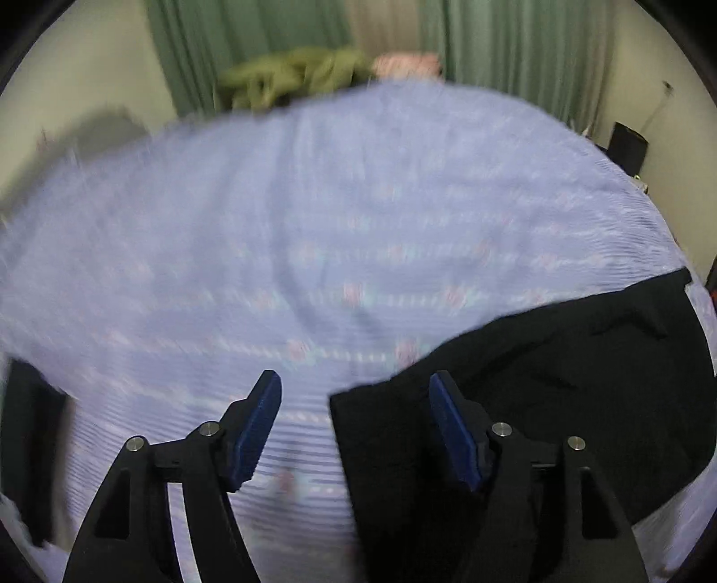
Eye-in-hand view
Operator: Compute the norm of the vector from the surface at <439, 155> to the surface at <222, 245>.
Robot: It comes to 0.336 m.
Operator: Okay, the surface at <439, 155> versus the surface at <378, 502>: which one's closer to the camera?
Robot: The surface at <378, 502>, it seems.
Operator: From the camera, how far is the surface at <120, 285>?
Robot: Approximately 0.283 m.
